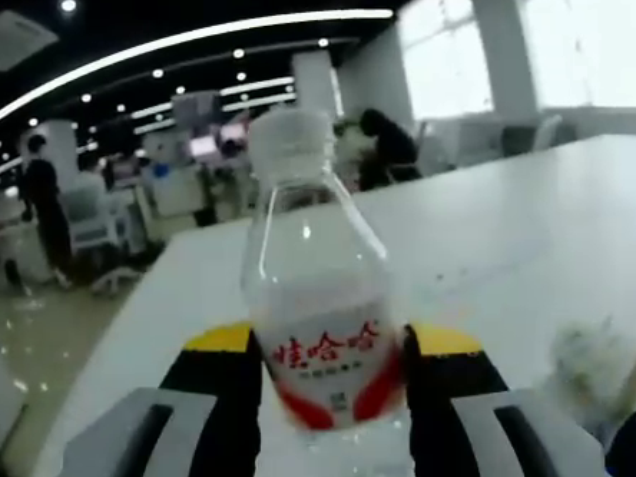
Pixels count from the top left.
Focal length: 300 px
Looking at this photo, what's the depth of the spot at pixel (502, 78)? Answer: 2260 mm
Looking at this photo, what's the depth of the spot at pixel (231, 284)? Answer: 475 mm
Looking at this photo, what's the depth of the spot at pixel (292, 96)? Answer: 4910 mm
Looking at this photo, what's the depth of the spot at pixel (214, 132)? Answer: 2856 mm
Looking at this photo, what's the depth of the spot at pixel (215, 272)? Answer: 529 mm
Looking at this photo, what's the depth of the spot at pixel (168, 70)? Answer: 3929 mm
